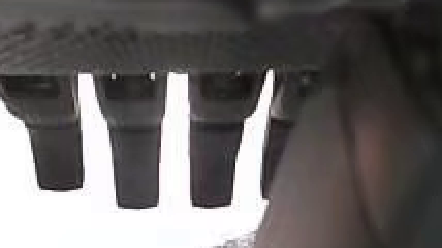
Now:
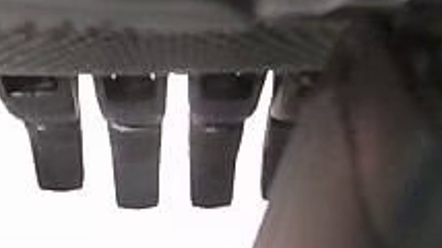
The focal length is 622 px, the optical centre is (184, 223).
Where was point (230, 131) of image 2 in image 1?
on the gripper
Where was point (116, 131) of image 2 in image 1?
on the gripper
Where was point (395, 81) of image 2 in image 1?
on the gripper
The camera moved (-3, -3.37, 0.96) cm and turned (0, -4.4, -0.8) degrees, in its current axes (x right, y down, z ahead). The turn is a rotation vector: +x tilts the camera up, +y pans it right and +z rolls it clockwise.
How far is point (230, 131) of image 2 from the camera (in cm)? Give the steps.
Match in image 1: it moves with the camera, so can't triangulate
Depth ≈ 16.2 cm
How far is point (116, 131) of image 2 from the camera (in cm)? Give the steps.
Match in image 1: it moves with the camera, so can't triangulate
Depth ≈ 15.6 cm
